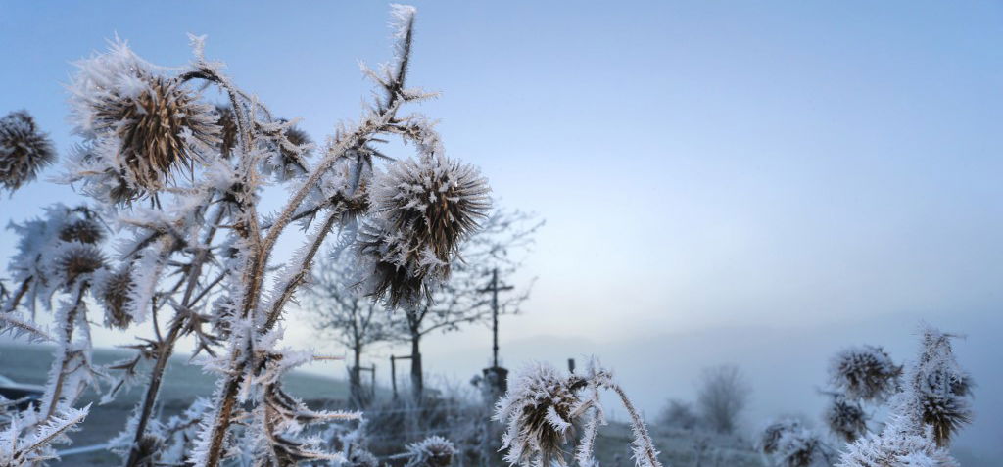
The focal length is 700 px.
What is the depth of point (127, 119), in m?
0.19
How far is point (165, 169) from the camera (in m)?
0.20
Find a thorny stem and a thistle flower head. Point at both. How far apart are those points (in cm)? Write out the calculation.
Thorny stem: at (65, 351), depth ~ 31.8 cm
Thistle flower head: at (140, 118), depth ~ 19.3 cm
Difference in the image plane ~ 13.1 cm
Depth difference = 31.8 - 19.3 = 12.5 cm
Total distance = sqrt(difference in the image plane**2 + depth difference**2) = sqrt(13.1**2 + 12.5**2) = 18.1 cm
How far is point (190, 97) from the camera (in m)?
0.20
